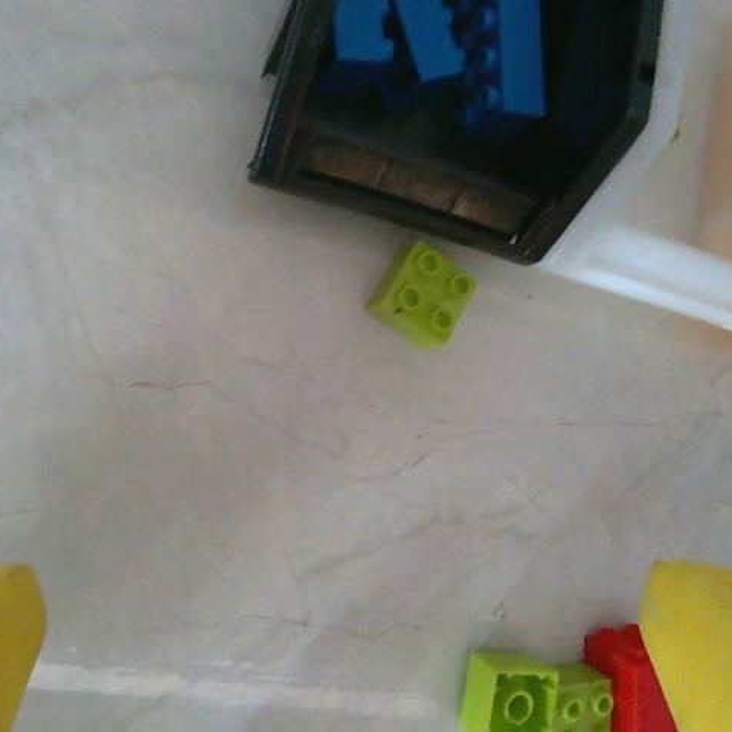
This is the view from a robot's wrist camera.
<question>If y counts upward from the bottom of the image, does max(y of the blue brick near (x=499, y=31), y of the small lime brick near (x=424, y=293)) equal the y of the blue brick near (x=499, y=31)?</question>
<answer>yes</answer>
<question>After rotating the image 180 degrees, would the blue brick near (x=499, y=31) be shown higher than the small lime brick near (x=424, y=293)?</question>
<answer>no</answer>
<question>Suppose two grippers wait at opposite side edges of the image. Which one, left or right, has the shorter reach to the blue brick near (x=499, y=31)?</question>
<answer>right</answer>
